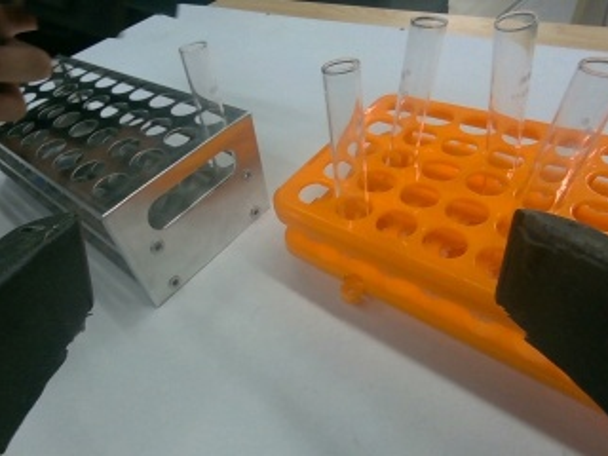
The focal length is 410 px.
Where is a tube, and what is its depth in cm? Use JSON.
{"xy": [603, 75], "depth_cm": 12.7}
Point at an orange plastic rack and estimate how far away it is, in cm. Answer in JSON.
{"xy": [413, 255], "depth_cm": 17.3}
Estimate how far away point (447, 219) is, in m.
0.182
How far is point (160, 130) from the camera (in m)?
0.237
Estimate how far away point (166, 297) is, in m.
0.241
